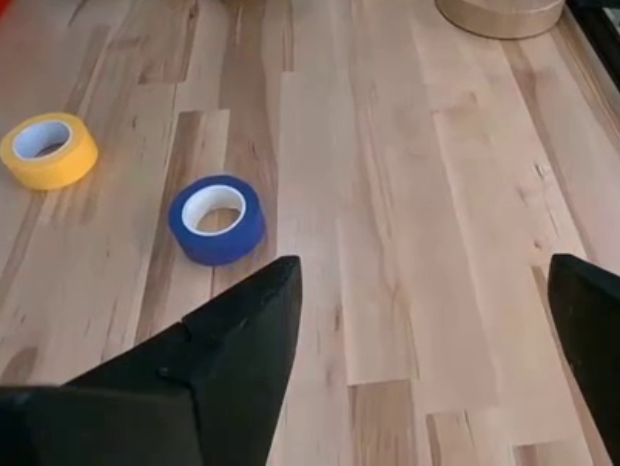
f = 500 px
<question>In which direction, left or right, would the blue roll seen at (216,193) need to slide to be horizontally centred in this wrist-camera image?</question>
<answer>right</answer>
<question>For the yellow tape roll seen at (48,151), the stationary target, which direction must the blue roll seen at (216,193) be moved horizontally in the image?</question>
<answer>left</answer>
<question>Do you think the blue roll seen at (216,193) is too wide for the gripper fingers if they open to 10 cm?</question>
<answer>nope</answer>
